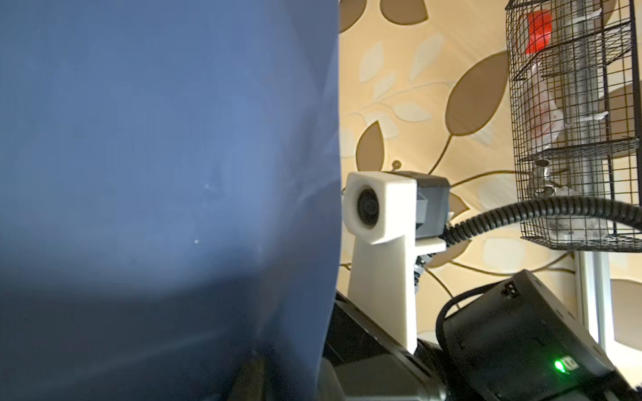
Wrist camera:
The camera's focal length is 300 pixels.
depth to the point at (x=401, y=364) ... 5 inches
sensor-to-point at (x=579, y=110) distance ... 17 inches
shallower of the point at (x=580, y=306) and the point at (x=372, y=248) ... the point at (x=372, y=248)
far object the point at (x=378, y=245) vs the point at (x=495, y=73) ... the point at (x=495, y=73)
viewer distance to the point at (x=384, y=6) ... 24 inches
